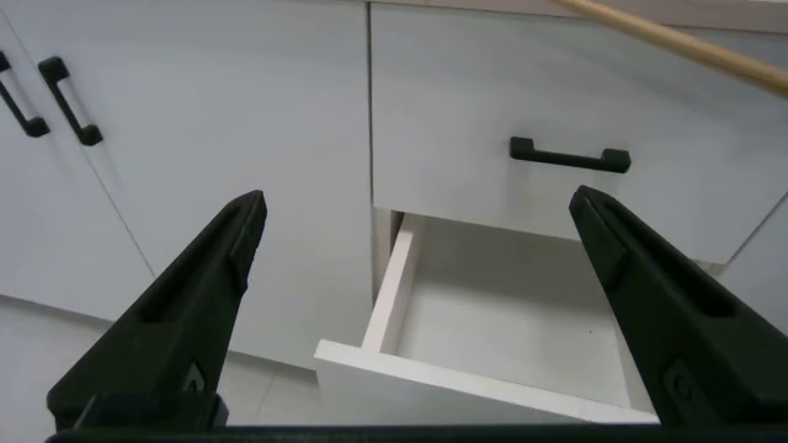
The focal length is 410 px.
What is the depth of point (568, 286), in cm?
59.7
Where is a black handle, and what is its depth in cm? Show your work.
Position in the image: (569, 156)
Endpoints: (510, 147), (631, 162)
Span in the image = sqrt((631 - 510)^2 + (162 - 147)^2) = 122 px
Actual span ≈ 10.3 cm
Distance from the camera = focal length * actual span / span in the image = 410 * 10.3 / 122 = 34.6 cm
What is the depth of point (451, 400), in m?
0.33
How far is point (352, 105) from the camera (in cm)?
38.9
